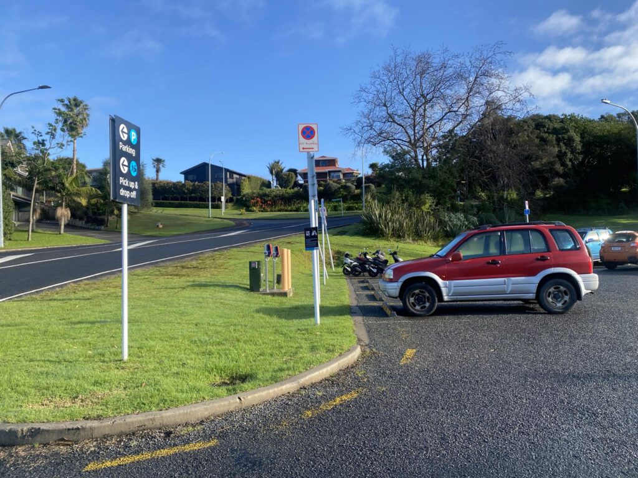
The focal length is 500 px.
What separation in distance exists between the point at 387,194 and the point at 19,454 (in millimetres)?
30405

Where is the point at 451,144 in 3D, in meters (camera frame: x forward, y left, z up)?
(34.00, -8.92, 6.36)

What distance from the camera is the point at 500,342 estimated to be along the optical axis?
761 centimetres

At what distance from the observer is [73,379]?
5438 millimetres

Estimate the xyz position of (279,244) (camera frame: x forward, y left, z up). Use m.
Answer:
(23.89, 1.87, -0.25)

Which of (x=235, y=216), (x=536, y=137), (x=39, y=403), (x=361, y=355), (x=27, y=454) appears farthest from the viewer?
(x=235, y=216)

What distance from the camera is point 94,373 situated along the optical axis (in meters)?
5.68

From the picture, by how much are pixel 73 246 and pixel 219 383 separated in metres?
27.8

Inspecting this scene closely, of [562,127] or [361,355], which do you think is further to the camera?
[562,127]

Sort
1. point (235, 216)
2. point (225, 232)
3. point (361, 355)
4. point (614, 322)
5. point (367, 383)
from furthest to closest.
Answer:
point (235, 216) → point (225, 232) → point (614, 322) → point (361, 355) → point (367, 383)

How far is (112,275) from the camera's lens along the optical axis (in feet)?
50.4

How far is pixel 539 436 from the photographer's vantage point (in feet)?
13.8

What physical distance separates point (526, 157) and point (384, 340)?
33.1 metres

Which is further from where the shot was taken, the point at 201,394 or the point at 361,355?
the point at 361,355

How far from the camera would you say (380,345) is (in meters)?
7.66

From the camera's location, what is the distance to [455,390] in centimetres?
544

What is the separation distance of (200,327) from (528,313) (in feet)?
20.6

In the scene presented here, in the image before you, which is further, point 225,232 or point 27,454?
point 225,232

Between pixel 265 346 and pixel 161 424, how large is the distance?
256 centimetres

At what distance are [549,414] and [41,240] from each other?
34.9m

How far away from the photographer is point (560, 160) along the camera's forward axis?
47.8 m

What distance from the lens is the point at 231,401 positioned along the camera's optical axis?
4.91m

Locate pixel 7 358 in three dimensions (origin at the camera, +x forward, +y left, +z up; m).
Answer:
(6.30, 3.89, -1.49)
